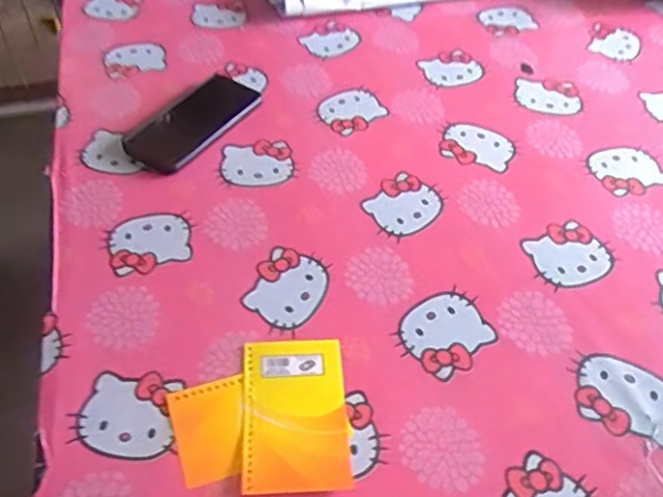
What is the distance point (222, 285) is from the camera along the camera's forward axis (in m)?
0.569

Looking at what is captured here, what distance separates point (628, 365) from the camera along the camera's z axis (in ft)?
1.747

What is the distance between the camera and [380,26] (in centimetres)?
86.8

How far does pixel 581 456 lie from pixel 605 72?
536 millimetres

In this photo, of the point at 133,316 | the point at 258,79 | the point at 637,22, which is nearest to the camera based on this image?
the point at 133,316

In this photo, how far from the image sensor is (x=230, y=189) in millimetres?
658

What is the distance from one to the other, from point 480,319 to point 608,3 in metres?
0.626

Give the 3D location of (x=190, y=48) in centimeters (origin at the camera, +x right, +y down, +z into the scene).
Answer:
(-18.7, -26.5, 82.3)

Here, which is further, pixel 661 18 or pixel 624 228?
pixel 661 18

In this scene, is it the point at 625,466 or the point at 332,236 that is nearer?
the point at 625,466

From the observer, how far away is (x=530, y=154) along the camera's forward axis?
2.318ft

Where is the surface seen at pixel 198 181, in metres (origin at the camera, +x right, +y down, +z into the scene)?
(-0.140, -0.071, 0.652)

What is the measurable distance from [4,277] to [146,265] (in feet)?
3.942

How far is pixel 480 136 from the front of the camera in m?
0.720

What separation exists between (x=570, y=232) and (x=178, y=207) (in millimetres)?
396

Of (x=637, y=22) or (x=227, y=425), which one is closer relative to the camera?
(x=227, y=425)

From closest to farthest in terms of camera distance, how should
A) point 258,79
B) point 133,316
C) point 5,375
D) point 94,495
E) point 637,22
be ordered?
point 94,495 < point 133,316 < point 258,79 < point 637,22 < point 5,375

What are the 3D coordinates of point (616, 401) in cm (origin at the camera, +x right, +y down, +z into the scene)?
(23.2, 12.5, 51.0)

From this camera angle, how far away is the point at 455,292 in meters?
0.574

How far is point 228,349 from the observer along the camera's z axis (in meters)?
0.527

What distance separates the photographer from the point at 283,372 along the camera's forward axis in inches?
20.16

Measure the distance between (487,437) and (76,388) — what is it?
0.327m

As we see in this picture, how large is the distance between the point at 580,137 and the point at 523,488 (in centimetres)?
43.3
